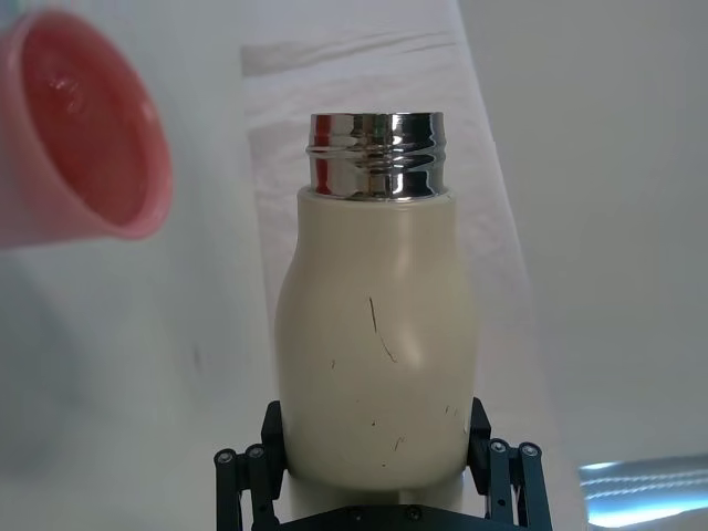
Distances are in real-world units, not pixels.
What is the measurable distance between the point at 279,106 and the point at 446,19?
0.27m

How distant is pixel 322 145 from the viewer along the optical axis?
0.395 ft

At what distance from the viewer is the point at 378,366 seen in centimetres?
12.5

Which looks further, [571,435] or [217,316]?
[571,435]

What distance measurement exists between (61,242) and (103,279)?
0.12 m

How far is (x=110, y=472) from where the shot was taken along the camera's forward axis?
217 millimetres

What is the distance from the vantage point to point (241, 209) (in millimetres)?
477

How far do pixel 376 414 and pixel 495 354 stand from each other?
1.349ft

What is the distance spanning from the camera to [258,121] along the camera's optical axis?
2.039 ft

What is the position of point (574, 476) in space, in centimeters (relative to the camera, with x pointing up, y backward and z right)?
(-22.3, -47.2, 23.7)

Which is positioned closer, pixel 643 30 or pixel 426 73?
pixel 426 73

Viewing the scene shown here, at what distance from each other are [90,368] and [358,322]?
0.17m

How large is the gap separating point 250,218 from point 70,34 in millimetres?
373

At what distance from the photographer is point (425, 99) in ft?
1.94

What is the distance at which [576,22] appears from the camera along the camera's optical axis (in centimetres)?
66.6

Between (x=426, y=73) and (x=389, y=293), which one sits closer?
(x=389, y=293)

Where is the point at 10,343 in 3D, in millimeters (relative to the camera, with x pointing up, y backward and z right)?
(-29, -178, -143)

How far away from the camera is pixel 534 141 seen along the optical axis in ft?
2.37

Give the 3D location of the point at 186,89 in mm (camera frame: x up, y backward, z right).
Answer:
(170, -400, -159)

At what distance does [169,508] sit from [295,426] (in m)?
0.17

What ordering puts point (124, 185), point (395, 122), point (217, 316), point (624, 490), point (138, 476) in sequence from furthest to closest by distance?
1. point (624, 490)
2. point (217, 316)
3. point (138, 476)
4. point (124, 185)
5. point (395, 122)

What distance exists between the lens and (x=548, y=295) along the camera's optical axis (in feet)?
2.49

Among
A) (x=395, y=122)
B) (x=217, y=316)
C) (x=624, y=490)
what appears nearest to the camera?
(x=395, y=122)
